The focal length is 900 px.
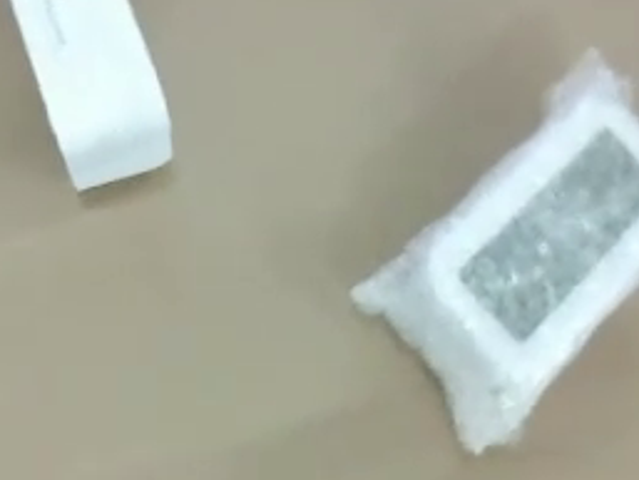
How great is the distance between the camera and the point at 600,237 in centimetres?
39.2

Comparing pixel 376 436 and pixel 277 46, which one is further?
pixel 277 46

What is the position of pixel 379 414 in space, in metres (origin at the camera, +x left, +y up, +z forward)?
(-0.028, -0.079, 0.407)

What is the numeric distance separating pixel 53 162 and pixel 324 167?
13.0 centimetres

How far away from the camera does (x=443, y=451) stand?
0.407 metres

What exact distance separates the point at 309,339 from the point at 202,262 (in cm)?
6.0

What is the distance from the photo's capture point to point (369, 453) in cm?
40.1

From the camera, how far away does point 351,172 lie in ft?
1.447

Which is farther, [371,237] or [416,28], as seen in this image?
[416,28]

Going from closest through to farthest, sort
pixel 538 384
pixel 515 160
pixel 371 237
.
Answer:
pixel 538 384 < pixel 515 160 < pixel 371 237

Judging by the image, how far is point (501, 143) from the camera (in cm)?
46.0

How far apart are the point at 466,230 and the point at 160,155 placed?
13.7 cm

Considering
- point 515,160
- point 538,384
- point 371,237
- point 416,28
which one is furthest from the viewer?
point 416,28

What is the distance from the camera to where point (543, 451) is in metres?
0.415

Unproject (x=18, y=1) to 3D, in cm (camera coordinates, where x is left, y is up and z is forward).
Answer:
(12.7, 10.3, 36.4)

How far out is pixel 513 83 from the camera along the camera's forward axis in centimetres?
47.3

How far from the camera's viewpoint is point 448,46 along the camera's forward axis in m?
0.473

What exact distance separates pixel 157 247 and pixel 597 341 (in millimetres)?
220

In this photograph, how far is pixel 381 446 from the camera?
0.402m

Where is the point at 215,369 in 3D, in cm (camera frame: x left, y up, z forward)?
(4.6, -5.8, 40.0)

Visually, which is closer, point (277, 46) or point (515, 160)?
point (515, 160)

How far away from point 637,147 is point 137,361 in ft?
0.826

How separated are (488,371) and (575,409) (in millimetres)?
83
